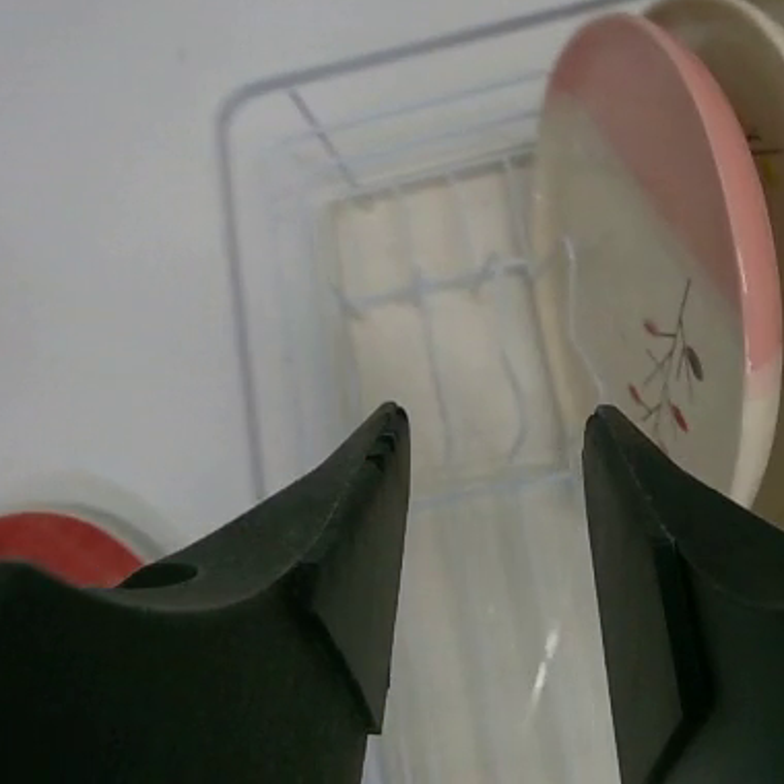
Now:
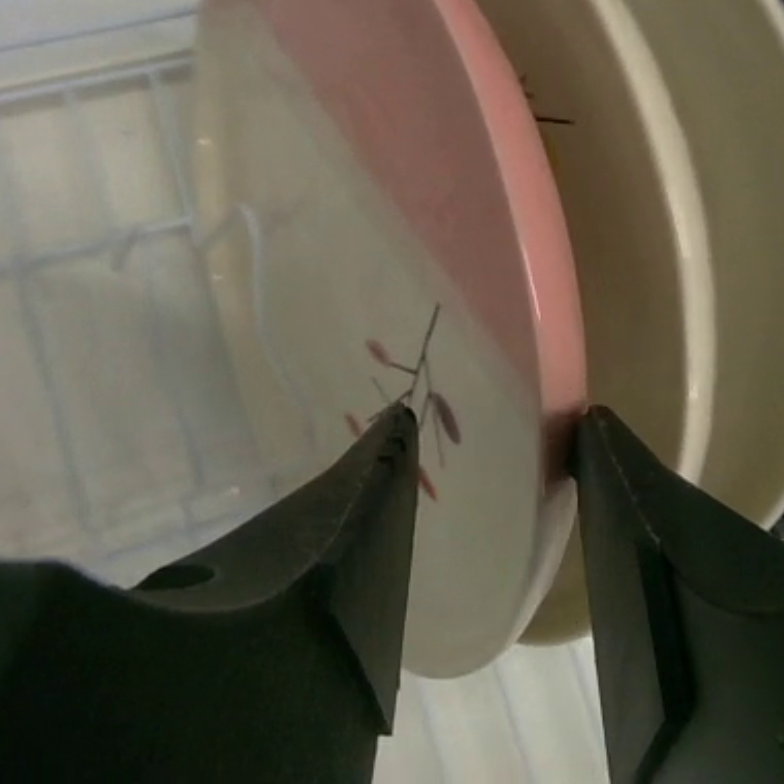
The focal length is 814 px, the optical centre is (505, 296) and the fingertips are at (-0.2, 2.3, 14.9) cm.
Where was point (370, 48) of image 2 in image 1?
[652, 113]
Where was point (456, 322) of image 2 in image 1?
[703, 292]
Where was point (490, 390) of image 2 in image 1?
[724, 337]
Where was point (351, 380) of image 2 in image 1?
[633, 354]
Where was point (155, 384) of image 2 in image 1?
[496, 376]
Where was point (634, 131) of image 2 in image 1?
out of view
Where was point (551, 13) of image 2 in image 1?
[769, 80]
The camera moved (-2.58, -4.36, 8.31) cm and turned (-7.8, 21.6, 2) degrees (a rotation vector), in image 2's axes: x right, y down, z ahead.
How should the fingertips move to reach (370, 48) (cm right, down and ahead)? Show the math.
In image 1: (652, 113)
Lens distortion: small
Without the rotation = (652, 113) rotated by (7.8, -21.6, -2) degrees = (332, -10)
Shift in y = -10 − 48 = -58 px
Pixels from centre = -10 − 296 = -306 px
Depth = (focal length × move down − pixels from centre × move ahead) ÷ shift = (814 × (-4.36) − (-306) × 8.31) ÷ (-58) = (-3549.04 − (-2542.86)) ÷ (-58) = -1006.18 ÷ (-58) = 17.3 cm
Right of the camera = (x − centre x) × depth ÷ focal length = (370 − 505) × 17.3 ÷ 814 = -2.9 cm
Down from the camera = (y − centre y) × depth ÷ focal length = (48 − 296) × 17.3 ÷ 814 = -5.3 cm
Offset = (right, down, depth) − fingertips = (-2.9, -5.3, 17.3) − (-0.2, 2.3, 14.9) = (-2.7, -7.6, 2.4) cm
Between the fingers? no
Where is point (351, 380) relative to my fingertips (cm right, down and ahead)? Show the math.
In image 1: (633, 354)
Lens distortion: small
Without the rotation = (633, 354) rotated by (7.8, -21.6, -2) degrees = (322, 243)
Shift in y = 243 − 380 = -137 px
Pixels from centre = 243 − 296 = -53 px
Depth = (focal length × move down − pixels from centre × move ahead) ÷ shift = (814 × (-4.36) − (-53) × 8.31) ÷ (-137) = (-3549.04 − (-440.43)) ÷ (-137) = -3108.61 ÷ (-137) = 22.7 cm
Right of the camera = (x − centre x) × depth ÷ focal length = (351 − 505) × 22.7 ÷ 814 = -4.3 cm
Down from the camera = (y − centre y) × depth ÷ focal length = (380 − 296) × 22.7 ÷ 814 = 2.3 cm
Offset = (right, down, depth) − fingertips = (-4.3, 2.3, 22.7) − (-0.2, 2.3, 14.9) = (-4.1, 0.0, 7.8) cm
Between the fingers? no
